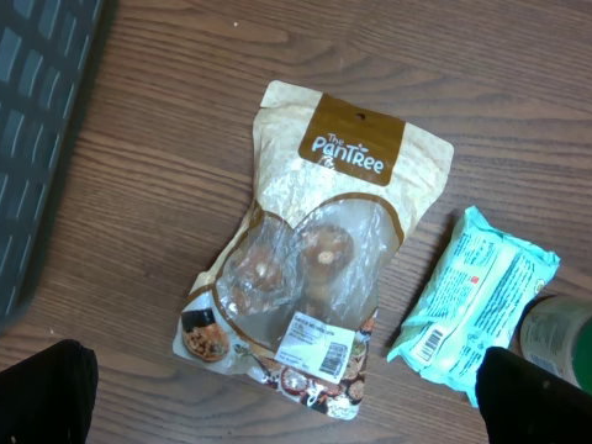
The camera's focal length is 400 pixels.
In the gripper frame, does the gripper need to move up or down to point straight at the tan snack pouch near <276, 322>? down
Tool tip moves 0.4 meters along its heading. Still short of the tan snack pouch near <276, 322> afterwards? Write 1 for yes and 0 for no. 0
